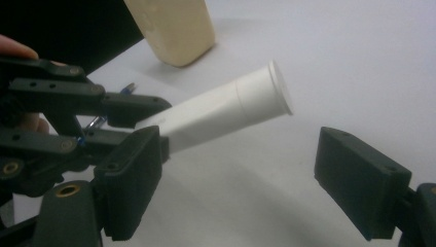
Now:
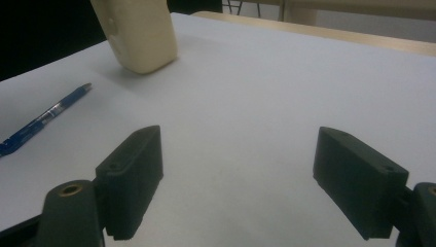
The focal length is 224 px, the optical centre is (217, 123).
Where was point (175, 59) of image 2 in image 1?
[213, 45]
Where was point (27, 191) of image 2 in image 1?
hidden
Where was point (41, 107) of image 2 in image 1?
hidden
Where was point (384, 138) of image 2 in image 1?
out of view
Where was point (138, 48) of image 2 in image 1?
[174, 41]
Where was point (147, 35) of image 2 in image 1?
[182, 25]
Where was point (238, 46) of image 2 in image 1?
[281, 21]
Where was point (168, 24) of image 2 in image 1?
[202, 9]
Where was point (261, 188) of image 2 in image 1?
hidden
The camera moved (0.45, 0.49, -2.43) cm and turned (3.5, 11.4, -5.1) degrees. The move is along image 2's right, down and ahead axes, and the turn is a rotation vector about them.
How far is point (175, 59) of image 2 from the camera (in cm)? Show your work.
Same point in image 1: (213, 45)
Lens distortion: small
Corrected for the turn = (213, 45) rotated by (-3.5, -11.4, 5.1) degrees = (175, 57)
Parallax in y = 57 - 59 = -2 px, too small to triangulate
Depth ~ 37.5 cm
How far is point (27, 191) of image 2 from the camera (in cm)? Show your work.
Same point in image 1: hidden, so can't triangulate
Depth ~ 20.5 cm
